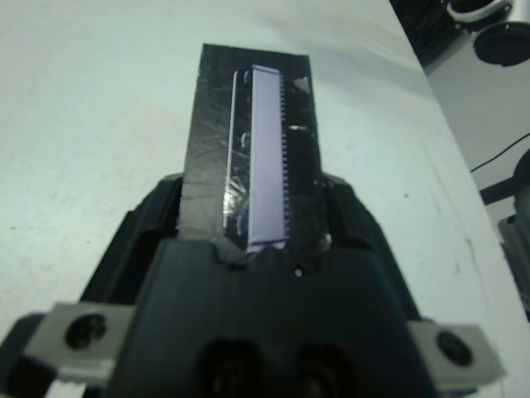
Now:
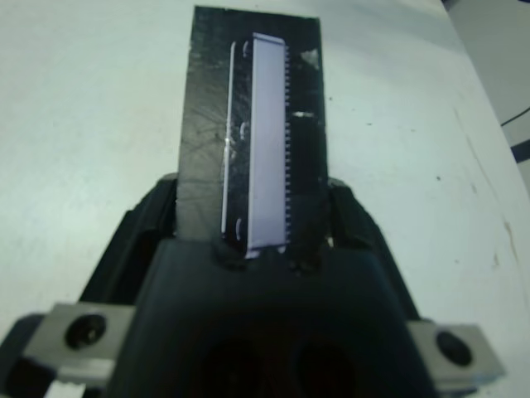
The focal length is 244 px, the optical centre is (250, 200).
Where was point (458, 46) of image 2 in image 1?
[431, 97]
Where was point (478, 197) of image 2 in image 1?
[441, 215]
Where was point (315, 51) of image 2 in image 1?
[305, 79]
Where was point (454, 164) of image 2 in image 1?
[420, 186]
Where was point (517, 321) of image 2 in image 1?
[479, 322]
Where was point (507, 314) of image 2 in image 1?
[468, 314]
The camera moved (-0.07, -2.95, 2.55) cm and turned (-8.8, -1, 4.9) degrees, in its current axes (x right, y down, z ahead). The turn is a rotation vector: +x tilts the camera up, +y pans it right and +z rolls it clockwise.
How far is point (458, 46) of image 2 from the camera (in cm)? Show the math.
Same point in image 1: (431, 97)
Lens distortion: too large to triangulate
Depth by eye ≈ 24.9 cm
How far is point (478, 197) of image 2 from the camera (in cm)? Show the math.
Same point in image 1: (441, 215)
Lens distortion: small
Without the rotation = (441, 215) rotated by (8.8, 1, -4.9) degrees = (448, 160)
Parallax in y = 160 - 197 = -37 px
Pixels from centre = 160 - 200 = -40 px
Depth = (focal length * move down - pixels from centre * move ahead) / parallax = (244 * (-2.95) - (-40) * 2.55) / (-37) = (-719.8 - (-102)) / (-37) = -617.8 / (-37) = 16.7 cm
